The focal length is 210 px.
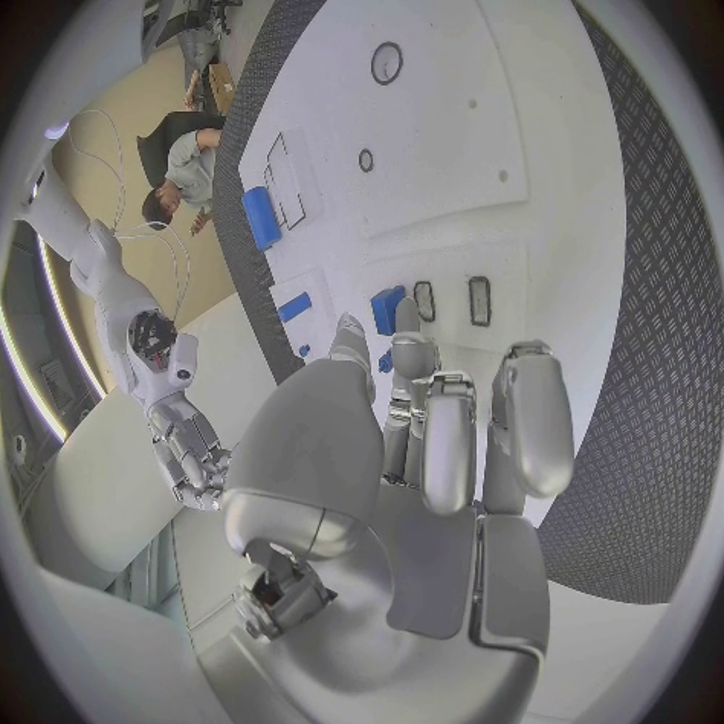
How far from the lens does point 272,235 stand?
0.23 metres

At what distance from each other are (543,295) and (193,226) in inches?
59.60

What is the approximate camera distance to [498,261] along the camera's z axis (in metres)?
0.09

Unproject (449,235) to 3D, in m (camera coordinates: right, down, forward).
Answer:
(0.047, -0.055, 0.099)

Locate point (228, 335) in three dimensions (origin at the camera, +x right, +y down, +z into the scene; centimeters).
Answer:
(-96.1, -15.6, 131.6)

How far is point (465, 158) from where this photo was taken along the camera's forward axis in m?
0.07

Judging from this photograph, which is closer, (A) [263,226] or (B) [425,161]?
(B) [425,161]

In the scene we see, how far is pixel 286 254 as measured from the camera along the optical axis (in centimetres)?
24.6

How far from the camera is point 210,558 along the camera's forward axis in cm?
82.2

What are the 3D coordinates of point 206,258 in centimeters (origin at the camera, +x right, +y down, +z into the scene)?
(-118.5, -63.2, 126.6)

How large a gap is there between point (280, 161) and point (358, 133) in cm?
8.7

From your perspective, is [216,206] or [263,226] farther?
[216,206]

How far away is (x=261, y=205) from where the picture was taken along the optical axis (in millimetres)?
206

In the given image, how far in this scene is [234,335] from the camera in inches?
52.76

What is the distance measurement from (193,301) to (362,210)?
1.75m

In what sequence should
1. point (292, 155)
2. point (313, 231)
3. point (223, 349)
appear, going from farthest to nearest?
1. point (223, 349)
2. point (313, 231)
3. point (292, 155)

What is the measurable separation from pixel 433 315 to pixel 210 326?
1.58 meters

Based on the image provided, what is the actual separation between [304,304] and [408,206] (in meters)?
0.15

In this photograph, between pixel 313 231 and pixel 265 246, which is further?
pixel 265 246

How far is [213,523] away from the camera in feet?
3.28

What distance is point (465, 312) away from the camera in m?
0.11

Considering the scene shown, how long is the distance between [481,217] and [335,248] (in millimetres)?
124

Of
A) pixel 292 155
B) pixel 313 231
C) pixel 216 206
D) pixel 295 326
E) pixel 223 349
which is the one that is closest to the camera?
pixel 292 155
